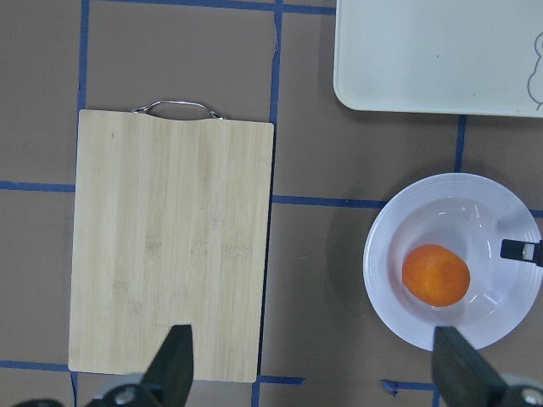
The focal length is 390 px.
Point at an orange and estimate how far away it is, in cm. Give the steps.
Pixel: (436, 277)
Opposite edges: (423, 300), (448, 250)
Size in pixels = √((448 − 423)² + (300 − 250)²) = 56 px
Actual size ≈ 6.7 cm
Depth = focal length × actual size ÷ size in pixels = 390 × 6.7 ÷ 56 = 46.7 cm
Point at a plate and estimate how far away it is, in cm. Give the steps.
Pixel: (462, 212)
Opposite edges: (363, 263), (509, 260)
Size in pixels = √((509 − 363)² + (263 − 260)²) = 146 px
Actual size ≈ 19.0 cm
Depth = focal length × actual size ÷ size in pixels = 390 × 19.0 ÷ 146 = 50.8 cm
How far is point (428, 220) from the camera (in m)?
0.500
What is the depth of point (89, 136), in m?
0.494
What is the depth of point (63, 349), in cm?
51.8
